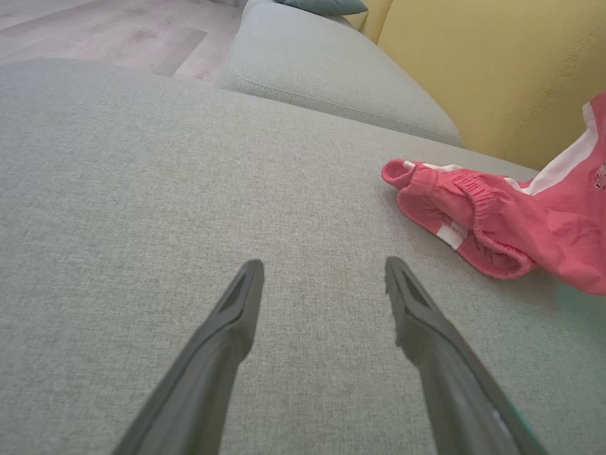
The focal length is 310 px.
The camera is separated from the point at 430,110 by 72.1 centimeters.
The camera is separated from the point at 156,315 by 16.1 centimeters.
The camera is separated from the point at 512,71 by 64.4 centimeters.
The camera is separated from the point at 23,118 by 25.8 centimeters.
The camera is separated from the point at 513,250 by 21.7 centimeters.
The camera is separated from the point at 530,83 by 59.9 centimeters.
